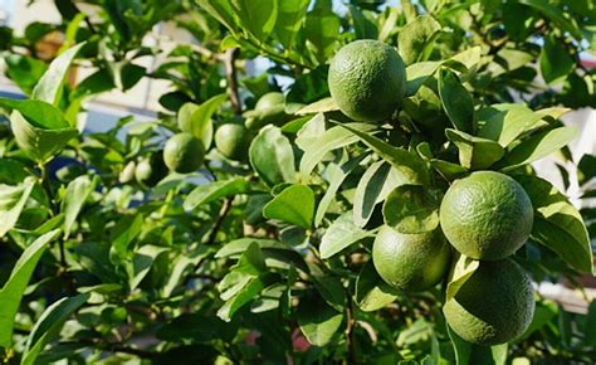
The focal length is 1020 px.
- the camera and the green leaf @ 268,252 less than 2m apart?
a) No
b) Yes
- b)
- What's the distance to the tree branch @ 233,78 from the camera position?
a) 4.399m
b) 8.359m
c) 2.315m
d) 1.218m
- d)
